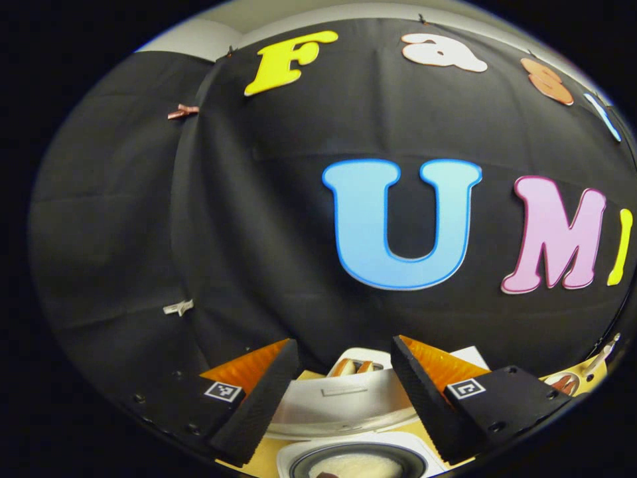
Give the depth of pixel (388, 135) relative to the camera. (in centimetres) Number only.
38.3
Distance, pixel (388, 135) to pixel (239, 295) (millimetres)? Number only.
603
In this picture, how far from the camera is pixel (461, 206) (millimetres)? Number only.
345
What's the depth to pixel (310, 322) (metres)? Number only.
0.504
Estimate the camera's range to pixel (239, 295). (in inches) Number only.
22.4
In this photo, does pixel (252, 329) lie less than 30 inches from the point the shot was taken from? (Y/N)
Y
